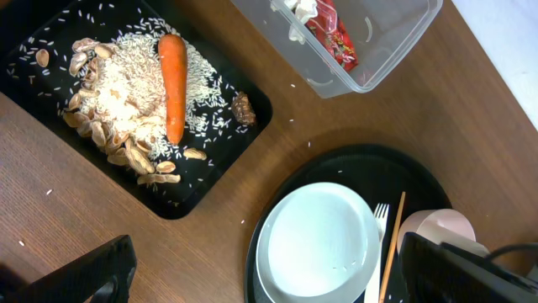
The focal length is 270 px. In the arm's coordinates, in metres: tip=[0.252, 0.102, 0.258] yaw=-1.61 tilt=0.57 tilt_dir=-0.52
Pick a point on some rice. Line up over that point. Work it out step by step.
Rice: at (118, 84)
Spot straight below the gripper: (210, 186)
Offset right in the image: about -0.109 m
Offset up in the image: about 0.118 m
Image right, in the arm's axes = (cos(yaw), sin(yaw)) = (cos(-1.61), sin(-1.61)) = (-0.039, -0.999)
Image up, in the arm's axes = (-sin(yaw), cos(yaw)) = (0.999, -0.039)
Move = offset right * image right + offset up * image up = -0.109 * (-0.039, -0.999) + 0.118 * (0.999, -0.039) = (0.122, 0.104) m
Target = tip + move = (0.252, 0.102) + (0.122, 0.104) = (0.374, 0.206) m
Distance to move = sqrt(0.122^2 + 0.104^2) = 0.160 m
Lined up before moving (within 0.02 m)? 0.160 >= 0.02, so no
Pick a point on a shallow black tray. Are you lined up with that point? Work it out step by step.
Shallow black tray: at (218, 164)
Spot straight below the gripper: (210, 186)
Offset right in the image: about 0.009 m
Offset up in the image: about 0.027 m
Image right, in the arm's axes = (cos(yaw), sin(yaw)) = (cos(-1.61), sin(-1.61)) = (-0.039, -0.999)
Image up, in the arm's axes = (-sin(yaw), cos(yaw)) = (0.999, -0.039)
Move = offset right * image right + offset up * image up = 0.009 * (-0.039, -0.999) + 0.027 * (0.999, -0.039) = (0.027, -0.010) m
Target = tip + move = (0.252, 0.102) + (0.027, -0.010) = (0.279, 0.092) m
Distance to move = sqrt(0.027^2 + (-0.010)^2) = 0.029 m
Lined up (within 0.02 m)? 0.029 >= 0.02, so no
